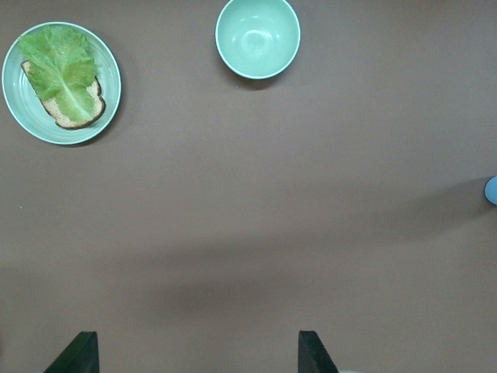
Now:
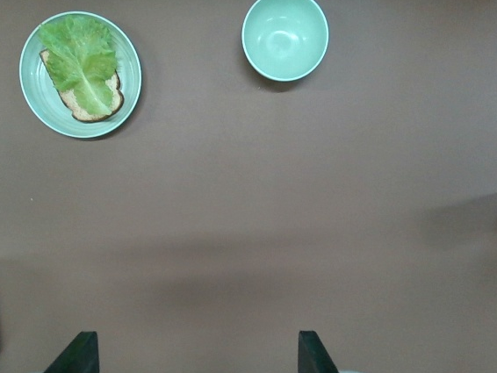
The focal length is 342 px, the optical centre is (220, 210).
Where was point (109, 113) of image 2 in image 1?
[91, 119]
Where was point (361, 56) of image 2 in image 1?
[335, 51]
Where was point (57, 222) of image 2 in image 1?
[47, 228]
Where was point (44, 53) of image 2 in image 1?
[25, 64]
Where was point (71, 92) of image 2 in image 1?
[53, 100]
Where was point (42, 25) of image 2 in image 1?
[22, 37]
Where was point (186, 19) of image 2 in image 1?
[162, 24]
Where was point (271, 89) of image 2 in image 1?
[249, 87]
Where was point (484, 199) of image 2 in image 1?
[464, 185]
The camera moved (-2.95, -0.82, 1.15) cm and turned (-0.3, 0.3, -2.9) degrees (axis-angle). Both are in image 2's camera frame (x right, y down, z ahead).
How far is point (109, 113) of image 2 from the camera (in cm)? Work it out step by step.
Same point in image 1: (91, 119)
Lens distortion: small
Corrected for the turn = (91, 119) rotated by (0.3, -0.3, 2.9) degrees = (94, 110)
Shift in x = 94 - 109 = -15 px
Pixels from centre = 94 - 220 = -126 px
Depth = (focal length · move right - pixels from centre · move ahead) / shift = (342 · (-2.95) - (-126) · 1.15) / (-15) = (-1008.9 - (-144.9)) / (-15) = -864 / (-15) = 57.6 cm
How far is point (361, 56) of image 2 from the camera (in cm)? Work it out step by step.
Same point in image 1: (335, 51)
Lens distortion: small
Corrected for the turn = (335, 51) rotated by (0.3, -0.3, 2.9) degrees = (341, 55)
Shift in x = 341 - 361 = -20 px
Pixels from centre = 341 - 220 = 121 px
Depth = (focal length · move right - pixels from centre · move ahead) / shift = (342 · (-2.95) - 121 · 1.15) / (-20) = (-1008.9 - 139.15) / (-20) = -1148.05 / (-20) = 57.4 cm
